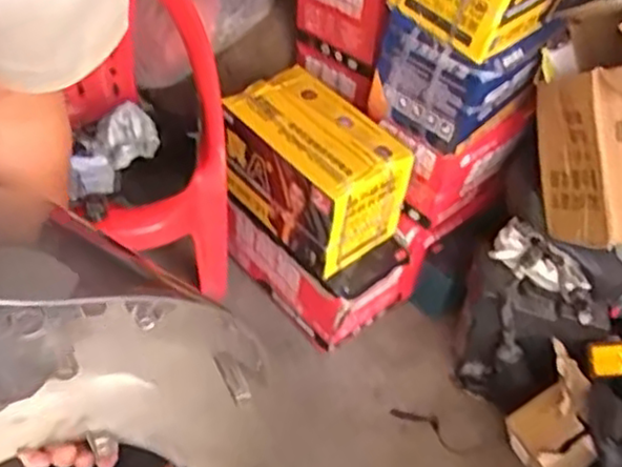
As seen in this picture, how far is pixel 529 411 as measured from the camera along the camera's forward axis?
4.163 ft

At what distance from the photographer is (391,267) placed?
1.43 meters

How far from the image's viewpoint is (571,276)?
1.27 meters

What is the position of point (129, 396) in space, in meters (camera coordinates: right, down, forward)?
(-0.156, 0.140, 0.617)

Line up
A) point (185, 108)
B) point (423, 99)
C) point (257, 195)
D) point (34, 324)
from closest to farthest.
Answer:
point (34, 324) → point (423, 99) → point (257, 195) → point (185, 108)

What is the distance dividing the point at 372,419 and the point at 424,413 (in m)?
0.10

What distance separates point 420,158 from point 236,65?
47.8cm

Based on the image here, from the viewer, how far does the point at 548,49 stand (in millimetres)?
1265

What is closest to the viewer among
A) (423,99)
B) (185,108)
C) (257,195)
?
(423,99)

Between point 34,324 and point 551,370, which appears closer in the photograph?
point 34,324

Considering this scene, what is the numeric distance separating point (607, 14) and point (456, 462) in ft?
2.70

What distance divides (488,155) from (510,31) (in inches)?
10.73

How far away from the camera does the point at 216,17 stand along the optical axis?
59.41 inches

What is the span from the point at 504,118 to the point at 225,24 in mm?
604

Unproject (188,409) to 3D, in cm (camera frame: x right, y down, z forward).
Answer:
(-10.3, 14.7, 60.2)

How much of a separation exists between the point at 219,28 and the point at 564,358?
0.94 m

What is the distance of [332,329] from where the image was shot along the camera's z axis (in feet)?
4.64

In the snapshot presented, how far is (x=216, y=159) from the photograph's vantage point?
1.35 m

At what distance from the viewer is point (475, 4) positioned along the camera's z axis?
3.611ft

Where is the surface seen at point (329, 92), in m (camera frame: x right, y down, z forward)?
(0.035, -0.271, 1.388)

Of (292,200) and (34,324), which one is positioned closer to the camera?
(34,324)

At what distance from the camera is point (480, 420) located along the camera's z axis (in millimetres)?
1410

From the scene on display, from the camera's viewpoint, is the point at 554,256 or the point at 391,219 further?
the point at 391,219
